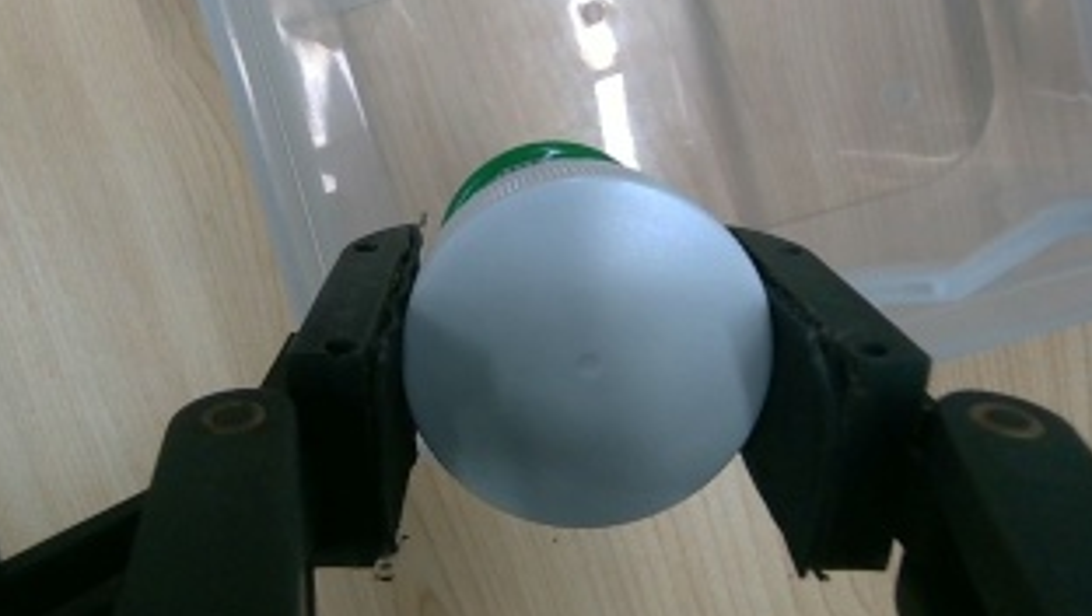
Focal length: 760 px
Question: I'm wondering whether the grey-capped bottle is less wide than 1.8 cm.
Answer: No

